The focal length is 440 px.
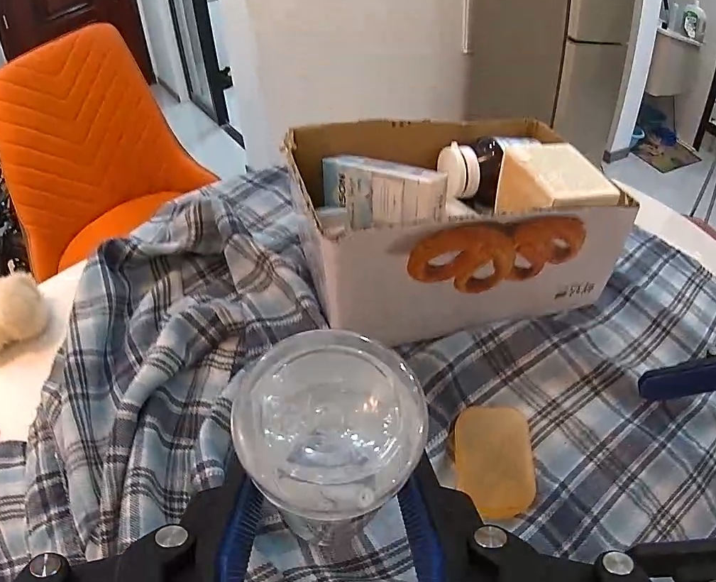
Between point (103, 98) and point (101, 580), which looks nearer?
point (101, 580)

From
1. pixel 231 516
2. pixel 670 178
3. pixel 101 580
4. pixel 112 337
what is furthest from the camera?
pixel 670 178

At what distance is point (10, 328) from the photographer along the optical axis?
0.268 metres

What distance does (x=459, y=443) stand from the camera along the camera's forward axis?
0.698ft

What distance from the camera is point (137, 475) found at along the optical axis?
0.617ft

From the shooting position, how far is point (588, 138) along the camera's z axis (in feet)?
5.501

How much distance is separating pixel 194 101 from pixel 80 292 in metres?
2.986

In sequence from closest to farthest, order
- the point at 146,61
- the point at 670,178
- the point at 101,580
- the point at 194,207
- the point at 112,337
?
the point at 101,580 → the point at 112,337 → the point at 194,207 → the point at 670,178 → the point at 146,61

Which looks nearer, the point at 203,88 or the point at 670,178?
the point at 670,178

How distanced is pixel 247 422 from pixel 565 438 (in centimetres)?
20.9

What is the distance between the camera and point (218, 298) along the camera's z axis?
0.300 metres

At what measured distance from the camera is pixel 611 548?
0.175 metres

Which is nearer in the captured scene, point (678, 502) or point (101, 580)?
point (101, 580)

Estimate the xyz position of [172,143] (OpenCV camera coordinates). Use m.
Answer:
(-0.430, -0.360, 0.929)

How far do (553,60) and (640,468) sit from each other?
1.602m

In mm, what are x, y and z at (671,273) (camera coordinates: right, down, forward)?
(296, -26, 334)

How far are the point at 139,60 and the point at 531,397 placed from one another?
13.414ft

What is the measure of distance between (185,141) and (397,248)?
8.087ft

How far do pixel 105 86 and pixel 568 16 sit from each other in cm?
146.9

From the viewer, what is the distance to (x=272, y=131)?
4.979ft

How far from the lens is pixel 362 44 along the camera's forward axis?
4.768 feet

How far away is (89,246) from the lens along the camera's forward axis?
32.14 inches

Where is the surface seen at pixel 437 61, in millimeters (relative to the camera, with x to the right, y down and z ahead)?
(347, -987, 1664)
